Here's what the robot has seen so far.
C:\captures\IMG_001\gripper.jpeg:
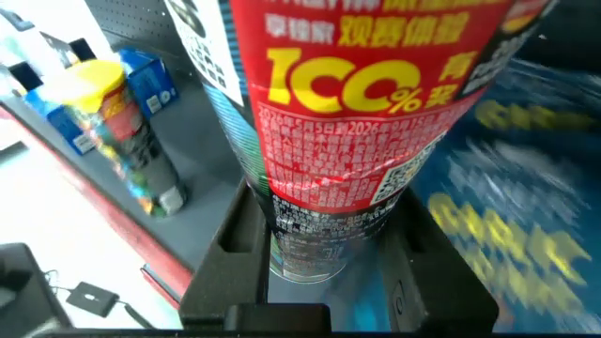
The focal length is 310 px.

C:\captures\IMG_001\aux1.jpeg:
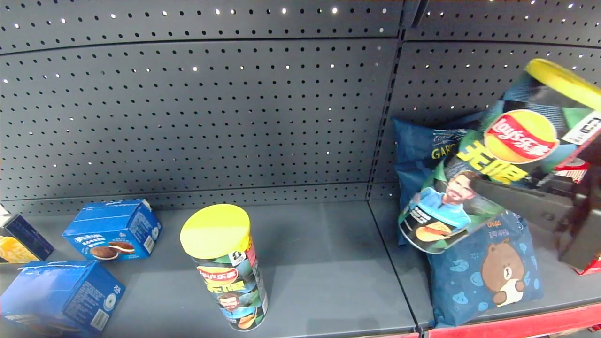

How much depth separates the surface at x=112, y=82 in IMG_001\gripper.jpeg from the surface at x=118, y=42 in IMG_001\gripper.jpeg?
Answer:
49.1 centimeters
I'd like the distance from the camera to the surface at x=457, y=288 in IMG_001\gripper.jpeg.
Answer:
7.5 centimeters
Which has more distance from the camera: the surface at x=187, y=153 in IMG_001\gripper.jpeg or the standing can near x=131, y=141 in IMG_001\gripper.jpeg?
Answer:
the surface at x=187, y=153 in IMG_001\gripper.jpeg
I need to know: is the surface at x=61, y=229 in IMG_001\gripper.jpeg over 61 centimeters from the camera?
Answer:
yep
